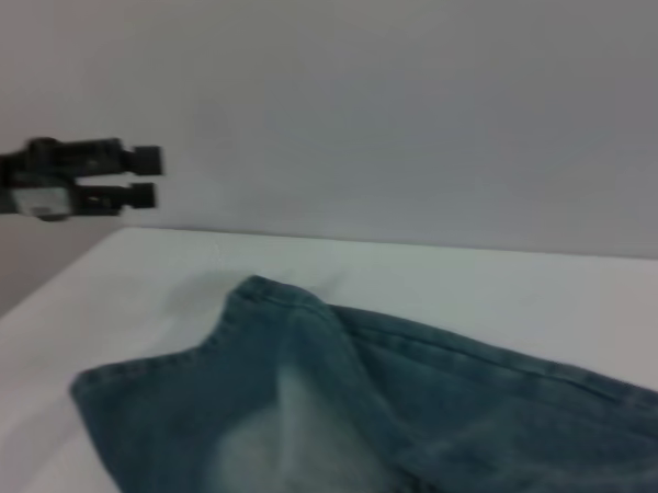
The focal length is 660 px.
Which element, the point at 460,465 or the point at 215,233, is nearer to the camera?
the point at 460,465

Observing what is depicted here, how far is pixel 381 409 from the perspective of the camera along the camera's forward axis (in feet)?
1.195

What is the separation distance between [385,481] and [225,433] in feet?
0.411

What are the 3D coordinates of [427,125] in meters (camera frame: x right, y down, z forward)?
(0.062, -0.077, 0.420)

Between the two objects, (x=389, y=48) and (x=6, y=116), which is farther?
(x=6, y=116)

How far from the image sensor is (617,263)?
15.35 inches

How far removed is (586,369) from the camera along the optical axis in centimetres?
33.1

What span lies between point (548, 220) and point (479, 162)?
0.056 metres

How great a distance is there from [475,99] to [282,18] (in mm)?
139

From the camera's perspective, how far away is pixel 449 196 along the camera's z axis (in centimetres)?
45.2

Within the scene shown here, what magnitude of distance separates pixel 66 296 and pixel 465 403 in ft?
1.735

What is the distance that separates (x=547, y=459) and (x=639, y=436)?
40 millimetres

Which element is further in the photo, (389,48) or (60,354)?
(60,354)

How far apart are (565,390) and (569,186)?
126mm

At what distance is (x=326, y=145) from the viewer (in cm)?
49.3

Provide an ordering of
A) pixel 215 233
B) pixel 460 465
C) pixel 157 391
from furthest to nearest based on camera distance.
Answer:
pixel 215 233 > pixel 157 391 > pixel 460 465

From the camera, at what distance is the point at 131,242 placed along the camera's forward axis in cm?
78.5

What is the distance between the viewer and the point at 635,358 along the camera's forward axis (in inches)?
12.92

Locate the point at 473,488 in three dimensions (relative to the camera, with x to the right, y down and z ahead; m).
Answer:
(0.065, 0.109, 0.298)

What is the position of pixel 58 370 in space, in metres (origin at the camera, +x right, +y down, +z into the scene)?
(-0.238, 0.110, 0.595)

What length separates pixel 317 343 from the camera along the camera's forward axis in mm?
433

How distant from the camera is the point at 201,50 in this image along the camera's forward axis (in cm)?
50.2

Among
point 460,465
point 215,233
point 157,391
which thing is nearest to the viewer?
point 460,465
